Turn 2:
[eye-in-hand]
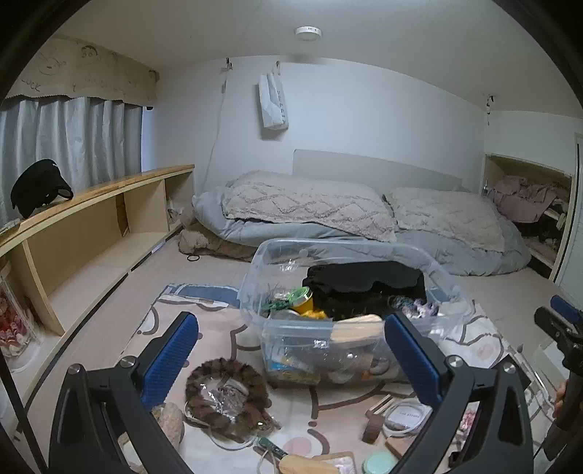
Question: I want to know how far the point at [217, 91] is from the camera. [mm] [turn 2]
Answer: Approximately 957 mm.

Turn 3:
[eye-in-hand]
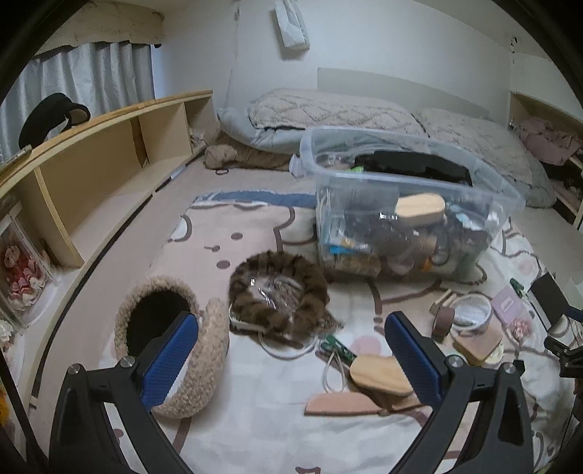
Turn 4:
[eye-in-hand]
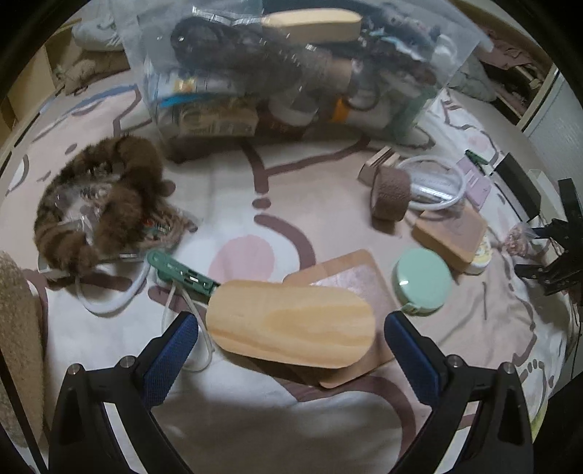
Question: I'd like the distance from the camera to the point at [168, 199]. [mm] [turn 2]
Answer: It's roughly 1179 mm from the lens.

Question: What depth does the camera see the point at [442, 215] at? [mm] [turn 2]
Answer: Roughly 857 mm from the viewpoint.

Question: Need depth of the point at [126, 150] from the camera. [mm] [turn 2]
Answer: 860 mm from the camera.

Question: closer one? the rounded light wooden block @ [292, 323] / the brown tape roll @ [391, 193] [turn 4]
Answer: The rounded light wooden block, it seems.

